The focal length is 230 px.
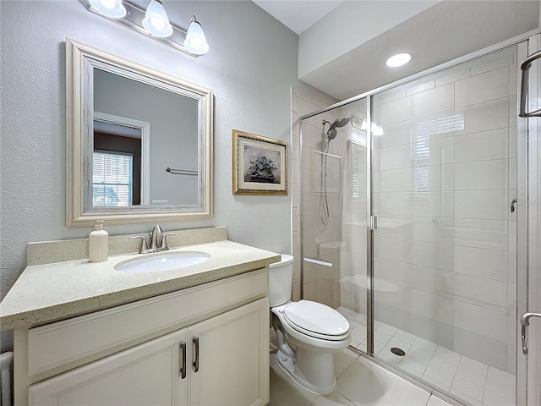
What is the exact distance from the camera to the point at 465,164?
159 cm

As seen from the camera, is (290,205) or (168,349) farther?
(290,205)

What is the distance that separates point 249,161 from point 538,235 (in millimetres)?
1609

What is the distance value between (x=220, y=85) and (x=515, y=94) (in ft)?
5.80

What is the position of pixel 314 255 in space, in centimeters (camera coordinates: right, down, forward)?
(40, 48, 212)

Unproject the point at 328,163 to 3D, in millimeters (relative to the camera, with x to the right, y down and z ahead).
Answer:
(521, -354, 2080)

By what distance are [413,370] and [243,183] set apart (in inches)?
67.3

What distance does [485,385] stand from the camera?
1.39 metres

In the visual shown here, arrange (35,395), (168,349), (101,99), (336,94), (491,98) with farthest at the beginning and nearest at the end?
(336,94), (491,98), (101,99), (168,349), (35,395)

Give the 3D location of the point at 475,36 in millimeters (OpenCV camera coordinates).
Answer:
(1297, -1051, 1462)

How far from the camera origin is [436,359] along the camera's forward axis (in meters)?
1.61

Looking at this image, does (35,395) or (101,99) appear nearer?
(35,395)

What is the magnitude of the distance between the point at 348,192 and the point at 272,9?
1.56m

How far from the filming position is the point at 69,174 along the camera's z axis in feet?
3.47

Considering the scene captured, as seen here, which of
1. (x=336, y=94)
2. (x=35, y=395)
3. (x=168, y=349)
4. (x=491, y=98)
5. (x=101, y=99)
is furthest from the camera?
(x=336, y=94)

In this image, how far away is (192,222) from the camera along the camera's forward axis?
1.44m

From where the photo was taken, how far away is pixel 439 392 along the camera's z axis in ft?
4.52

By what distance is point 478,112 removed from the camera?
1521mm

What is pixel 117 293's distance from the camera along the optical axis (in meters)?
0.72

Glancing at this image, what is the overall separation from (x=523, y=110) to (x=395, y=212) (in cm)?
98

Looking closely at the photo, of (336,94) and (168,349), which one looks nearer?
(168,349)

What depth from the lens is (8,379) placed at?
0.84 m

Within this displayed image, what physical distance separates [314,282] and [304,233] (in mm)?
454
